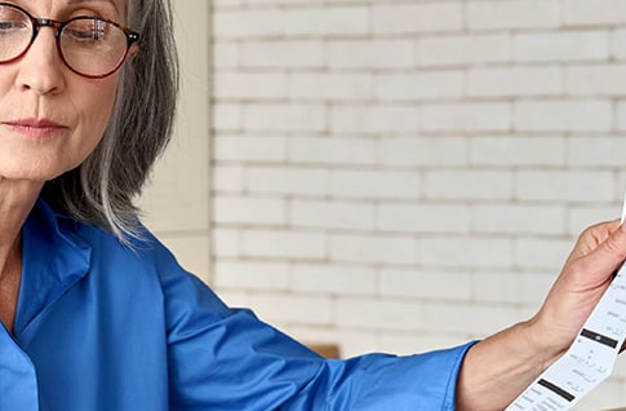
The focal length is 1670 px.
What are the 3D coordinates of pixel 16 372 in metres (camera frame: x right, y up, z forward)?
(-0.34, -0.19, 1.88)

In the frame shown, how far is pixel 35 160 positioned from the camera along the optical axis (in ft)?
6.15

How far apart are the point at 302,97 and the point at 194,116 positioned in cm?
35

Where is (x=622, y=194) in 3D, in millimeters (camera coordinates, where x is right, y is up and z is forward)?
(790, 28, 4306)

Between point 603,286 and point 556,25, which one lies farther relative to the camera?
point 556,25

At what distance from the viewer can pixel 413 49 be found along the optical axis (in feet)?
15.3

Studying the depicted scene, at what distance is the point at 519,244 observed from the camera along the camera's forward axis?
4.51 meters

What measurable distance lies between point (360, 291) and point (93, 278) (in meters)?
2.74

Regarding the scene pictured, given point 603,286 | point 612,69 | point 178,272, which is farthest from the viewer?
point 612,69

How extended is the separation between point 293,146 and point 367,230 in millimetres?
359

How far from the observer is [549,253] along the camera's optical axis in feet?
14.7

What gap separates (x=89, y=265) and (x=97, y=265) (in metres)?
0.02

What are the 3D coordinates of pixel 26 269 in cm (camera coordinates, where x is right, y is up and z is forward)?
(-35, -8, 202)

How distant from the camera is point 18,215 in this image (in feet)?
6.52

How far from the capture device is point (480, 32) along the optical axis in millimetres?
4556

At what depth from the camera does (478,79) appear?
4.57 meters

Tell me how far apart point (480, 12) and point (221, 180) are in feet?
3.33

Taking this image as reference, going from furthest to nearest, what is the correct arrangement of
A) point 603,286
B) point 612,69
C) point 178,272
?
point 612,69 → point 178,272 → point 603,286

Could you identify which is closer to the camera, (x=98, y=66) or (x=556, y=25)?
(x=98, y=66)

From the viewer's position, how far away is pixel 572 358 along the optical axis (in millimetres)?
1545

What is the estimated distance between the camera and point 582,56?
4410 millimetres

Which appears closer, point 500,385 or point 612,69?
point 500,385

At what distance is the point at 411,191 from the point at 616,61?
2.28ft
